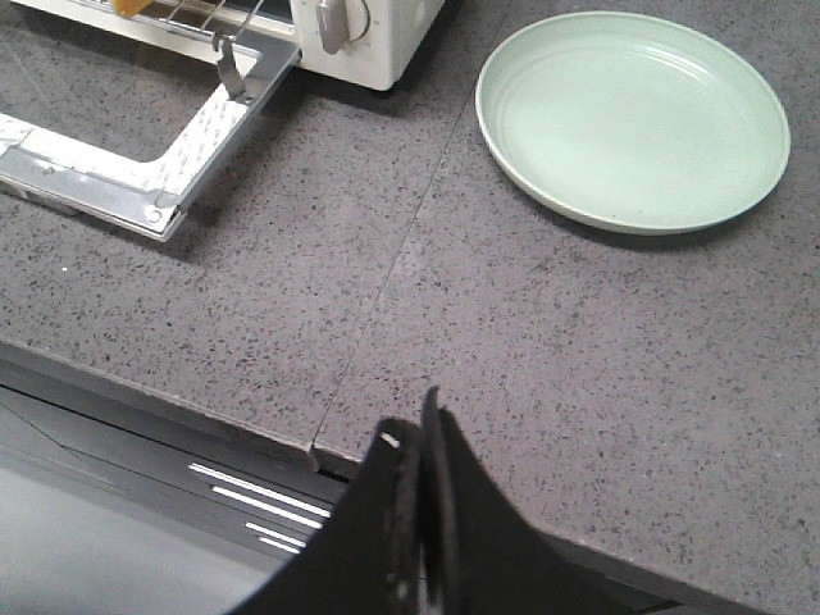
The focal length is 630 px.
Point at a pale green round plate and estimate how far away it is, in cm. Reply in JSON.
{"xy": [631, 118], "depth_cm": 43.4}
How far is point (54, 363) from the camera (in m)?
0.338
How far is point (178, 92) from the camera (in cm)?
44.4
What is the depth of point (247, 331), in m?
0.347
